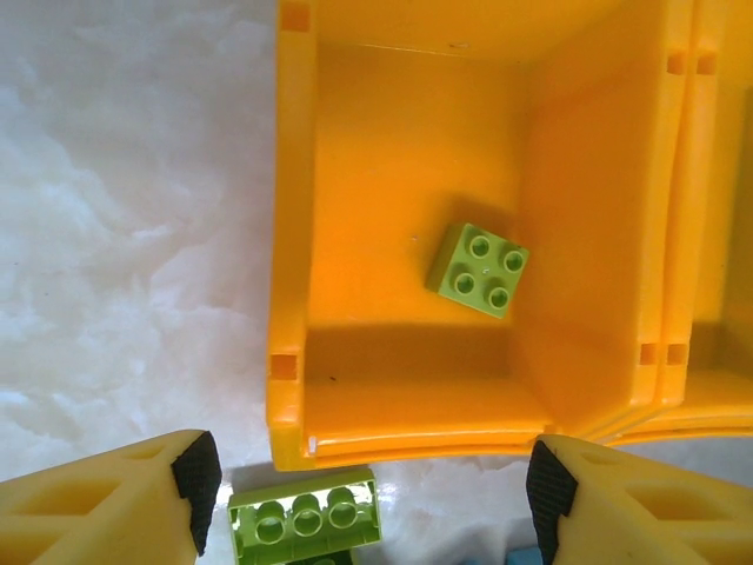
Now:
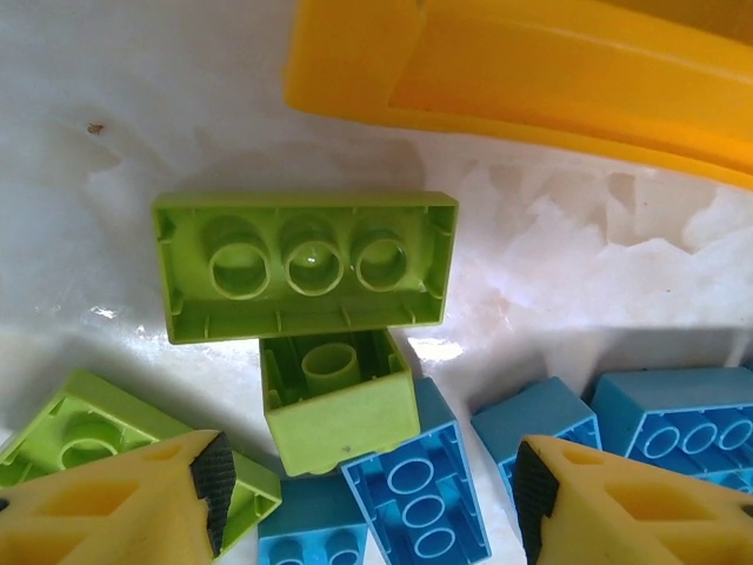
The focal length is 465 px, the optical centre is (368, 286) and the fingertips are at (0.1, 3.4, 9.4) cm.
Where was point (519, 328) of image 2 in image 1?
[443, 529]
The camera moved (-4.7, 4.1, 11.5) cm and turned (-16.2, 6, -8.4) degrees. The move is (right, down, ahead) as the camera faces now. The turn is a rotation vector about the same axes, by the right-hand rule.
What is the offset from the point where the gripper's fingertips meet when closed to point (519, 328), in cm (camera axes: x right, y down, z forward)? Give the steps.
Same point in image 1: (443, 529)
Lens distortion: small
Without the rotation = (443, 529) rotated by (16.2, -6, 8.4) degrees = (365, 383)
Disparity in x = 365 − 519 = -154 px
Pixels from centre = 365 − 368 = -3 px
Depth = (focal length × move right − pixels from centre × move ahead) ÷ disparity = (465 × (-4.7) − (-3) × 11.5) ÷ (-154) = (-2185.5 − (-34.5)) ÷ (-154) = -2151 ÷ (-154) = 14.0 cm
Right of the camera = (x − centre x) × depth ÷ focal length = (519 − 368) × 14.0 ÷ 465 = 4.5 cm
Down from the camera = (y − centre y) × depth ÷ focal length = (328 − 286) × 14.0 ÷ 465 = 1.3 cm
Offset = (right, down, depth) − fingertips = (4.5, 1.3, 14.0) − (0.1, 3.4, 9.4) = (4.4, -2.1, 4.6) cm
Would closing now pinch that exact spot? no
